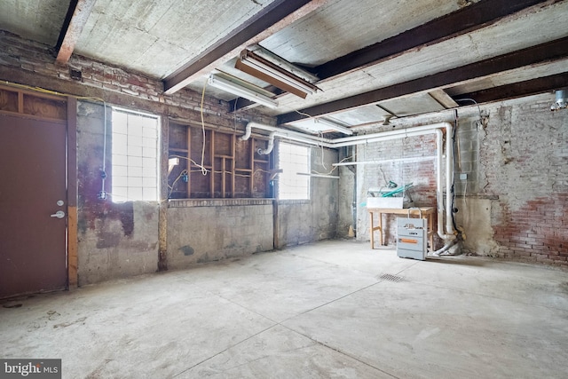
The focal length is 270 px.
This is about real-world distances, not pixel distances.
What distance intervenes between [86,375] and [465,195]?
6496mm

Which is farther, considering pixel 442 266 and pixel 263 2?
pixel 442 266

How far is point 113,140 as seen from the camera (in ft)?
12.9

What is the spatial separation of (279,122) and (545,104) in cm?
493

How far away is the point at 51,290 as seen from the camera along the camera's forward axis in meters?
3.38

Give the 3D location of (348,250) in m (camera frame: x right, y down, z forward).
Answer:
(1.43, 1.36, 6.03)

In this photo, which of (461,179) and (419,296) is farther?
(461,179)

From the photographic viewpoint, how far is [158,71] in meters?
3.92

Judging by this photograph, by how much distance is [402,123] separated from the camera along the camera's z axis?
647 cm

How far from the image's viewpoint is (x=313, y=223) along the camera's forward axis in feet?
23.4

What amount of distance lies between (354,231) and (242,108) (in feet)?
14.9

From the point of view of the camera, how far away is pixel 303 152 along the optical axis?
23.3ft

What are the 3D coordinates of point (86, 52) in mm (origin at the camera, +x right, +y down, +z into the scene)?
(-2508, -1736, 3445)

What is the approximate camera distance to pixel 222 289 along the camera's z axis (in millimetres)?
3500

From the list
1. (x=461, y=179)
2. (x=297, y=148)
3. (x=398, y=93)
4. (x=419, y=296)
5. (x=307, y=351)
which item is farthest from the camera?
(x=297, y=148)

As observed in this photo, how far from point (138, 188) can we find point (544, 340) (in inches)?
197

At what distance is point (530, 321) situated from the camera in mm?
2637

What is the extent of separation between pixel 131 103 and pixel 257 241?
3395 millimetres

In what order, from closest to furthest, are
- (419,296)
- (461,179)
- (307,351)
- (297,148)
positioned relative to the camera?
(307,351) < (419,296) < (461,179) < (297,148)

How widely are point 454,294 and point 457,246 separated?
2.63 m

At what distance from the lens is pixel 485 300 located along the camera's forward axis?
3.19 meters

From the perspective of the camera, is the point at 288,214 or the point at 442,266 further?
the point at 288,214

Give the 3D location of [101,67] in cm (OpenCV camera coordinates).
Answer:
(-249, -166, 371)
